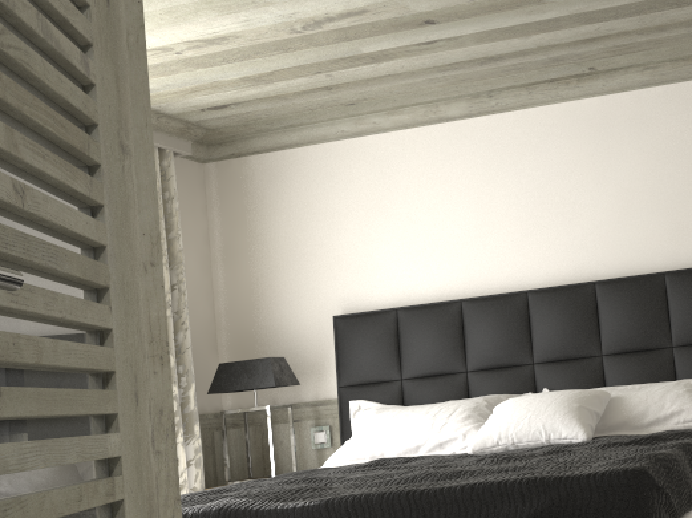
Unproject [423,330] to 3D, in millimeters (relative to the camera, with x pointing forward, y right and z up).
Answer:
(6731, 441, -409)

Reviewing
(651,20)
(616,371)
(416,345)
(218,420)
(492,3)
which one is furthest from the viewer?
(218,420)

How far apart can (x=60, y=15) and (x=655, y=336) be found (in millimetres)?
4844

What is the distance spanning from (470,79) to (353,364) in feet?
5.90

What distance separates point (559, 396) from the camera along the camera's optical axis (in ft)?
18.4

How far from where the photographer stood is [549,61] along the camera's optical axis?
6.13 m

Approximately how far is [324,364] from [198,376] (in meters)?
0.74

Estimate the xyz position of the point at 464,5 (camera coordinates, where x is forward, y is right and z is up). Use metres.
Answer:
(5.19, 0.52, 1.13)

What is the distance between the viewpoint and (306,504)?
3909mm

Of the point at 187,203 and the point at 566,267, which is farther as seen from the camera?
the point at 187,203

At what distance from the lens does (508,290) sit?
6.67 m

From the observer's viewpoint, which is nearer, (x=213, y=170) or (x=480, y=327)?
(x=480, y=327)

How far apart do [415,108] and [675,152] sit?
1.56m

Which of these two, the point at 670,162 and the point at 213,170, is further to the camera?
the point at 213,170

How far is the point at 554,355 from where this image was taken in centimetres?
639

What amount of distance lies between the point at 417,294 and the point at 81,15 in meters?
5.07

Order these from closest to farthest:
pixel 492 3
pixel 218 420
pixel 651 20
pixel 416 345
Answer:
pixel 492 3, pixel 651 20, pixel 416 345, pixel 218 420

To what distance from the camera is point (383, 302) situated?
23.0 ft

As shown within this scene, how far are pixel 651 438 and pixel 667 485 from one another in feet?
3.66

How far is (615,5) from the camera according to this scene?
17.3 feet

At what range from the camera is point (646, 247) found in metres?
6.34

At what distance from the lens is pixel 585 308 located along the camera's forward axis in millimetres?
6340

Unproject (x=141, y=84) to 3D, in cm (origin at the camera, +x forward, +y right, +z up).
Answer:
(226, -37, 32)
